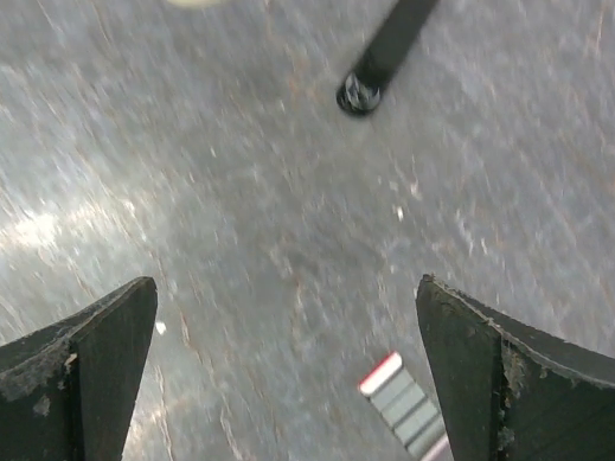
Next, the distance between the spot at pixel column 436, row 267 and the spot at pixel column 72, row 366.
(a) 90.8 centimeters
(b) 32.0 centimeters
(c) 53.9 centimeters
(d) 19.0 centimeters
(b)
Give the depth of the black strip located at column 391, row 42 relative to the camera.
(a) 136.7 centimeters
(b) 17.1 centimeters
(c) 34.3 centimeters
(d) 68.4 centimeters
(c)
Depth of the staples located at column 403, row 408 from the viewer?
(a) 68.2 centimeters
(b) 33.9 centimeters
(b)
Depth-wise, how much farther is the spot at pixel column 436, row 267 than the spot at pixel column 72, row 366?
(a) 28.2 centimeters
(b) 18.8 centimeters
(a)
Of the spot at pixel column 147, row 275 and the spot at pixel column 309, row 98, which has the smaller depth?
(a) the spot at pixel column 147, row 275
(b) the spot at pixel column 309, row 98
(a)
